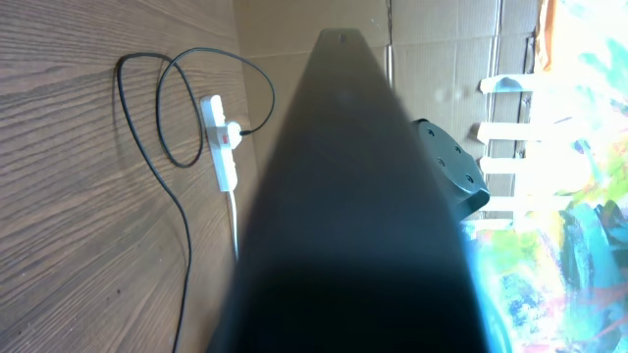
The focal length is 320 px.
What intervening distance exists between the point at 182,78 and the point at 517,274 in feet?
4.209

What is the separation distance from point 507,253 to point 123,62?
127.8 centimetres

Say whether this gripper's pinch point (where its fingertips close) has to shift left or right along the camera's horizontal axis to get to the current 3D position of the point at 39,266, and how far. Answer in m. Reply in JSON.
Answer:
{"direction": "left", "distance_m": 0.232}

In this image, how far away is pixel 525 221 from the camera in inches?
43.51

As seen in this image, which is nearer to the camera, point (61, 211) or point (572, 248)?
point (61, 211)

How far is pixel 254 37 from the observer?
941 mm

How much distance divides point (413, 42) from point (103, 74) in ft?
2.690

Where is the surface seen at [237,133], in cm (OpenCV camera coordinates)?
(-16.2, -9.1, 67.4)

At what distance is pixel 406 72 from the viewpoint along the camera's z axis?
0.951 metres

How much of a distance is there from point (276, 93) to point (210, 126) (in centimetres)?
39.9

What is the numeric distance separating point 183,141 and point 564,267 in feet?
4.445

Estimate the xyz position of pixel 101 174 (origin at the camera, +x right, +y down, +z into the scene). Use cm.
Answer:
(-23.4, -0.3, 34.8)

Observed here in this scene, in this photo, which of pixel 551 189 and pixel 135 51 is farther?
pixel 551 189

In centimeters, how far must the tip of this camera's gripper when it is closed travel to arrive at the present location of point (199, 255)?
53.1

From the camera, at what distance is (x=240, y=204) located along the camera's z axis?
0.838m

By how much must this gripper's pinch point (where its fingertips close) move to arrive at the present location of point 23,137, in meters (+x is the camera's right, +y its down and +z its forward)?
(-0.241, -0.066, 0.167)

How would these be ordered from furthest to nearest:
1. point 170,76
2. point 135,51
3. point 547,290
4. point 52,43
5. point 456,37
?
point 547,290 > point 456,37 > point 170,76 > point 135,51 > point 52,43

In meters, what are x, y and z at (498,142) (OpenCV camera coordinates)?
(0.588, -0.110, 1.011)

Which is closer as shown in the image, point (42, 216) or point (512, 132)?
point (42, 216)

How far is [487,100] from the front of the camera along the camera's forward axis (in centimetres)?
96.9

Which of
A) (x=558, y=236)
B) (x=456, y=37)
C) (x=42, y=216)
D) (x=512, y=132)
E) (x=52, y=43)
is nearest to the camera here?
(x=42, y=216)

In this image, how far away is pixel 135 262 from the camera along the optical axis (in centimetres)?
39.4

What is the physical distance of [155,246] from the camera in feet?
1.443

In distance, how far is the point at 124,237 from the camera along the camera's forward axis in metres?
0.377

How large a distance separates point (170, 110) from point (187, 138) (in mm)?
68

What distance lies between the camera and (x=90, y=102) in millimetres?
339

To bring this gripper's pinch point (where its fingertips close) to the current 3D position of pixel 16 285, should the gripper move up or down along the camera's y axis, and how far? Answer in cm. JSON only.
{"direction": "down", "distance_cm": 5.2}
